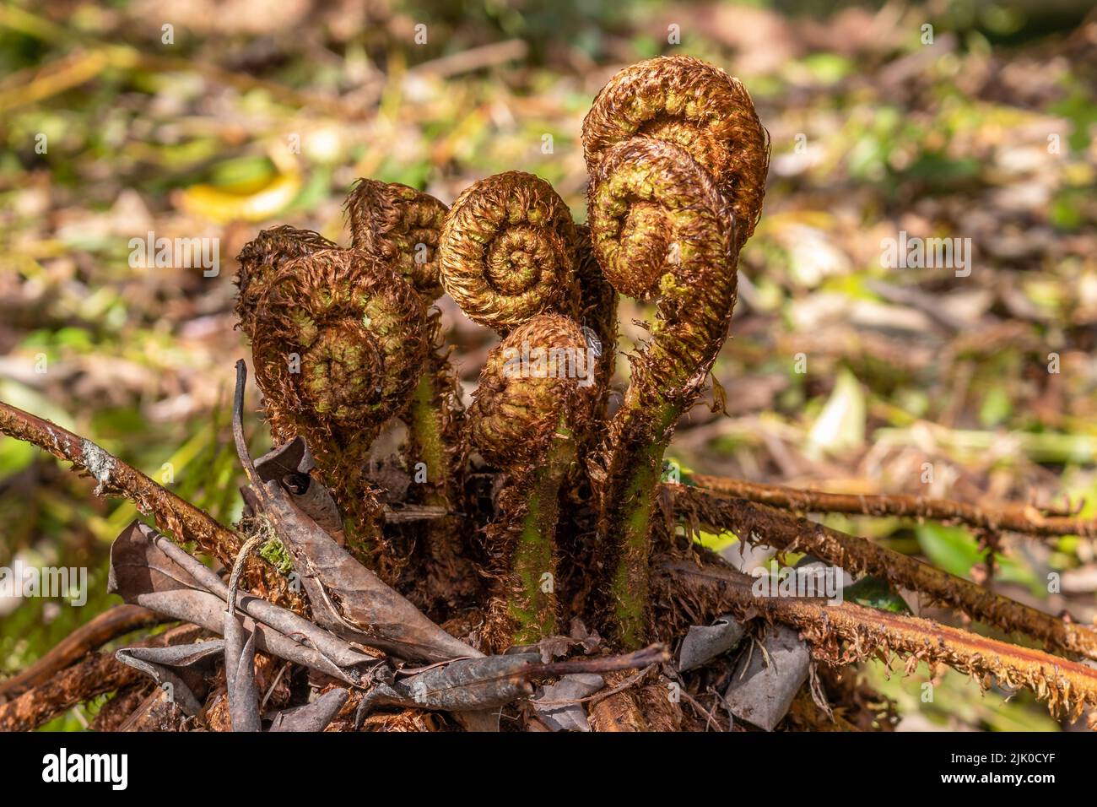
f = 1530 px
Measured end to end, the spiral coil of frond at (x=666, y=258) is approximately 0.165 m.
From the viewpoint of this photo, the spiral coil of frond at (x=666, y=258) is 0.417 m away.
